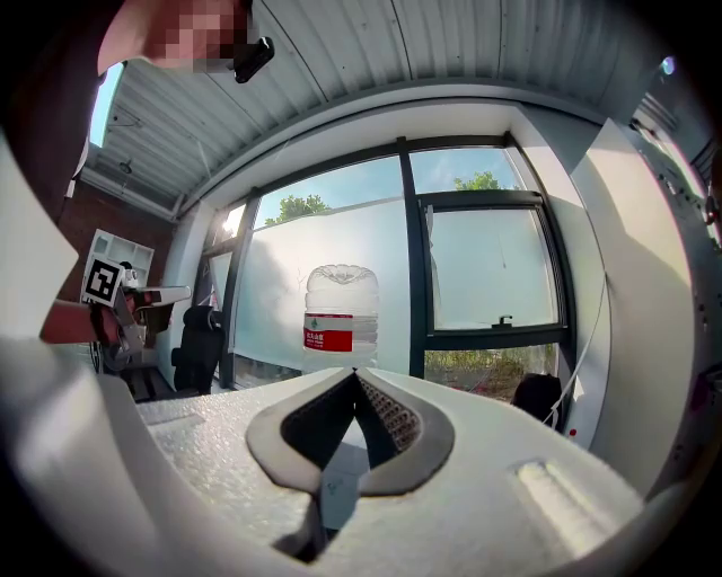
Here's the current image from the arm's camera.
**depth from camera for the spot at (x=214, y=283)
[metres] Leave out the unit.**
1.699

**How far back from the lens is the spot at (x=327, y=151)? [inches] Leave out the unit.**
50.7

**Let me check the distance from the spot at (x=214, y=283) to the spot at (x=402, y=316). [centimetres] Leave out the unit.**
212.4

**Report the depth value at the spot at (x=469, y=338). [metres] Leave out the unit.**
0.767

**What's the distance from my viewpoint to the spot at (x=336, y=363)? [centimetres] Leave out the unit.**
42.7

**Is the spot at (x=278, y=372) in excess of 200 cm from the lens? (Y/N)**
N

